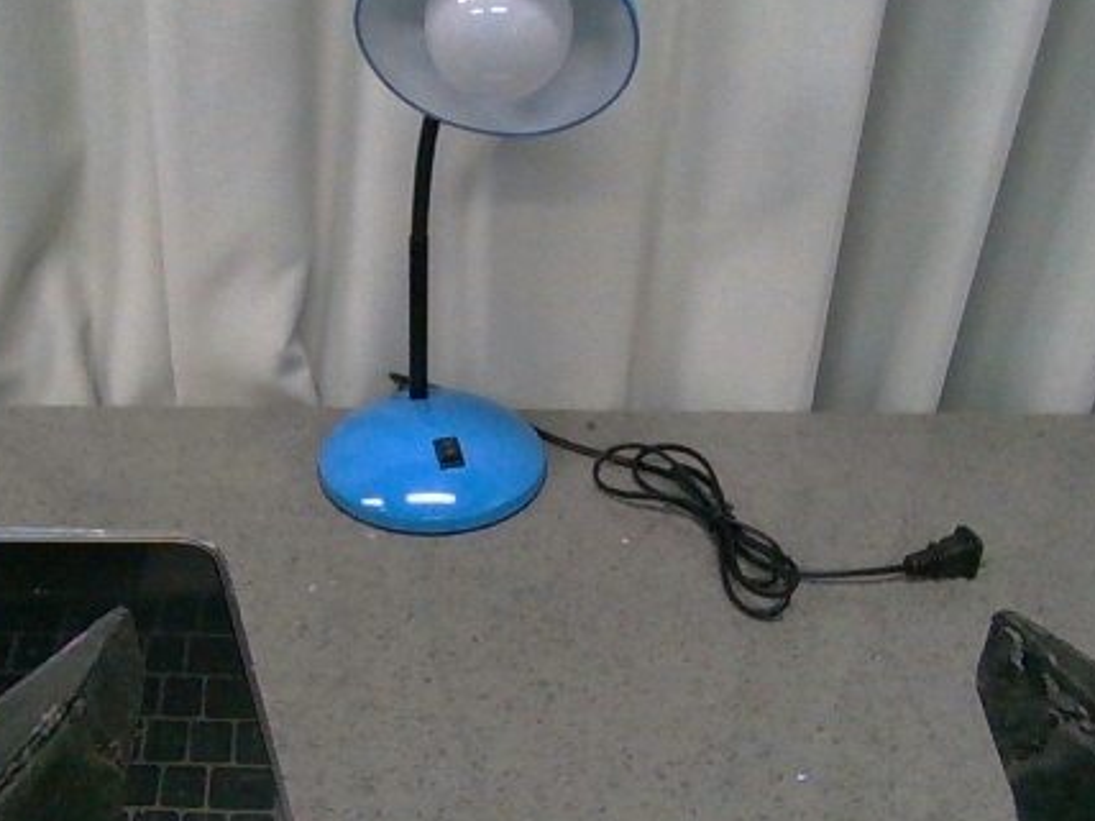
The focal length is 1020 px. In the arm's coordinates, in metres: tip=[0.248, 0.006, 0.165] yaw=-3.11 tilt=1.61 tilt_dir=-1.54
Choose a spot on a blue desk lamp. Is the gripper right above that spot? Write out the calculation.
Blue desk lamp: at (492, 14)
Where the gripper would land: below the image
Offset right in the image ≈ 0.004 m
Offset up in the image ≈ 0.332 m
Image right, in the arm's axes = (cos(yaw), sin(yaw)) = (cos(-3.11), sin(-3.11)) = (-1.000, -0.032)
Image up, in the arm's axes = (-sin(yaw), cos(yaw)) = (0.032, -1.000)
Move = offset right × image right + offset up × image up = 0.004 × (-1.000, -0.032) + 0.332 × (0.032, -1.000) = (0.007, -0.332) m
Target = tip + move = (0.248, 0.006) + (0.007, -0.332) = (0.255, -0.326) m
Distance to move = √(0.007² + (-0.332)²) = 0.332 m
Lined up (within 0.02 m)? 0.332 ≥ 0.02, so no
